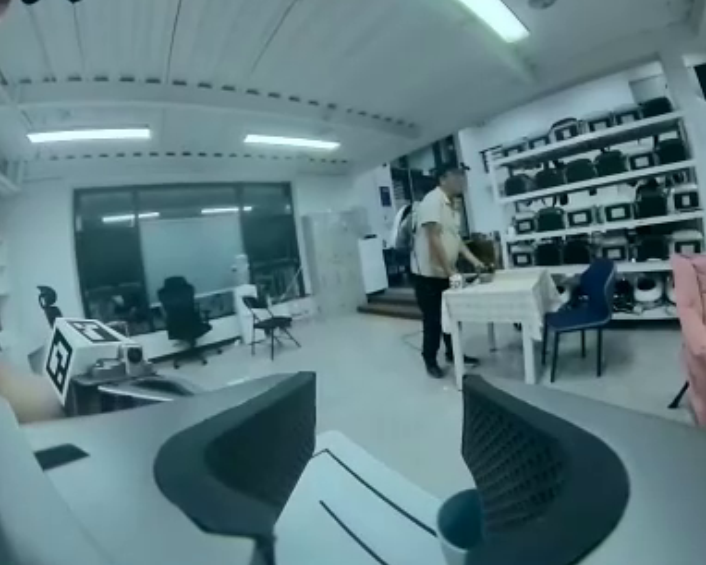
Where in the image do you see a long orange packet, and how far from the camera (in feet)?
No long orange packet in view
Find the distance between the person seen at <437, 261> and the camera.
About 6.9 ft
